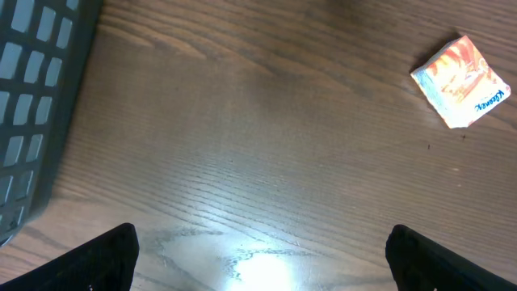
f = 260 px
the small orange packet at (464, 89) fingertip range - 0.27 meters.
